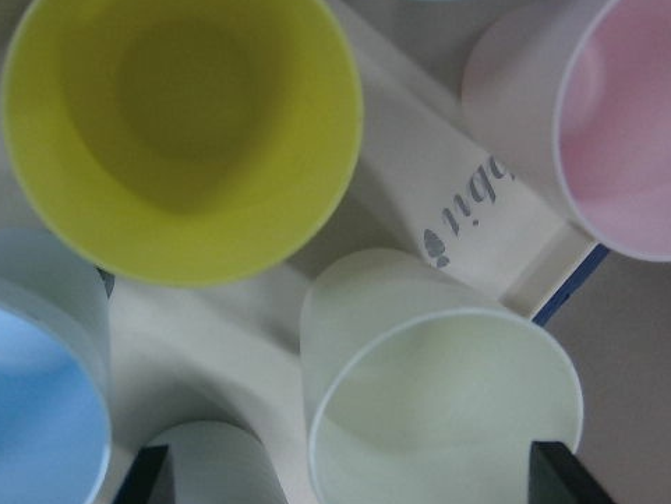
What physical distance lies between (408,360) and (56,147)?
155mm

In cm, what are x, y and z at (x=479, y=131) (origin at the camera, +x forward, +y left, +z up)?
(22.1, -4.9, 4.1)

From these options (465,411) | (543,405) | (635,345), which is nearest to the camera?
(543,405)

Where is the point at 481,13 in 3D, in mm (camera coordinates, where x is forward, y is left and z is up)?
(225, -51, 83)

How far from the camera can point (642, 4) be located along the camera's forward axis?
0.190m

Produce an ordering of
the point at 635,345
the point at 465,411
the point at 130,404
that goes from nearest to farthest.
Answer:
the point at 465,411, the point at 130,404, the point at 635,345

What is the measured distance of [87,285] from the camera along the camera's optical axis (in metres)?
0.195

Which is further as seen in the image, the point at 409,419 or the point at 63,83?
the point at 409,419

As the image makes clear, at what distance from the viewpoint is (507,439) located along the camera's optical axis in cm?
20.8

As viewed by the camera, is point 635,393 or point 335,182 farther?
point 635,393

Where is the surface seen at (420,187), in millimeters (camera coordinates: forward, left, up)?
(242, -32, 24)

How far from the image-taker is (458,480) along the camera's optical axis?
0.210 metres

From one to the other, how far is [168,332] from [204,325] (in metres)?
0.014

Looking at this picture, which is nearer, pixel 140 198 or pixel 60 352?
pixel 140 198

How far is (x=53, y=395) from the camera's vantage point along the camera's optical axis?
21.1 centimetres

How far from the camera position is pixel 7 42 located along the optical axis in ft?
0.646

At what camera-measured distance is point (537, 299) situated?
25.9 cm

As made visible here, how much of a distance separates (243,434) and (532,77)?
0.164 meters

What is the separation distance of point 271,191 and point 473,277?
0.366 feet

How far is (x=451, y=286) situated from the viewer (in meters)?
0.189

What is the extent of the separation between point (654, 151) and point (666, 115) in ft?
0.040

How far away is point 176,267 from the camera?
0.507ft

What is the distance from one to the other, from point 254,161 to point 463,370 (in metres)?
0.104
